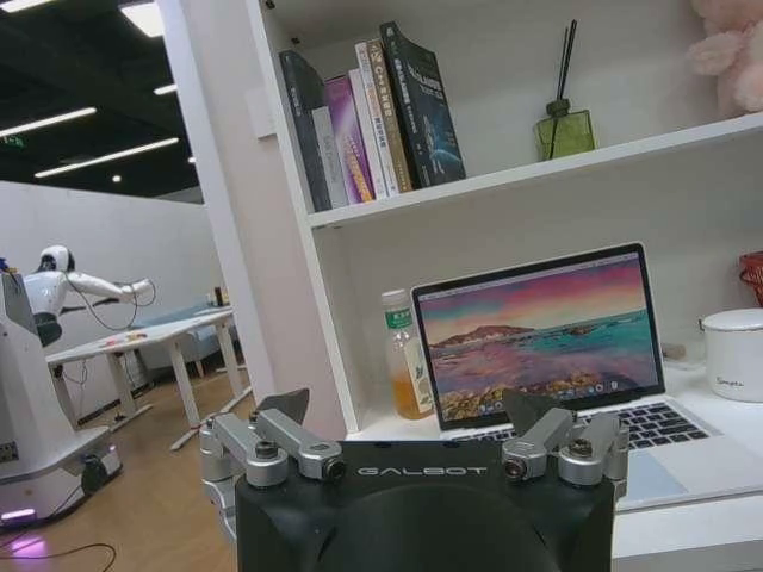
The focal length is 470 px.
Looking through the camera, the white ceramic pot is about 549 mm away.
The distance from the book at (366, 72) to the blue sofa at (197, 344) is 4658 mm.
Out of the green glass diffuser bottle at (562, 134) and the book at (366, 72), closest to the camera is the book.
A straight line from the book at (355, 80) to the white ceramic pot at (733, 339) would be 600 mm long.
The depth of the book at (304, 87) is 725 mm.
